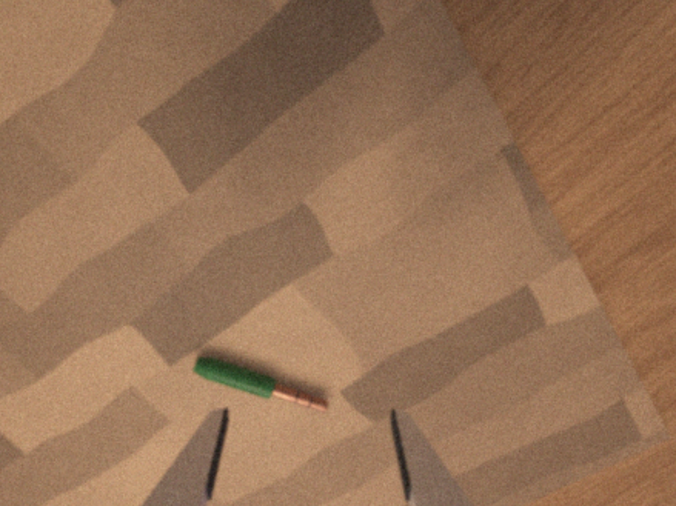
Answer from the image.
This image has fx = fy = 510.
Input: Which has the larger distance to the camera, the plug at (253,383) or the surface at (231,491)?
Output: the surface at (231,491)
Input: Is the surface at (396,372) in front of the surface at (184,219), as seen from the camera? True or false?
Output: false
Input: What's the camera's distance to the surface at (476,463)? No need to be exact. Don't use digits.
Output: twenty-eight centimetres
Input: What's the distance to the surface at (512,468) from the camera position? No need to be exact. Don't use digits.
Output: twenty-nine centimetres
Input: depth of the surface at (191,402)
No need to be exact. Don't use digits.
Output: twenty-six centimetres
Input: what is distance between the surface at (231,491) and the plug at (253,383)
No need to be exact. Don't use digits.
Output: nine centimetres
Input: Depth of the surface at (536,266) from the viewer? No need to be exact. Don't use digits.
Output: twenty-four centimetres
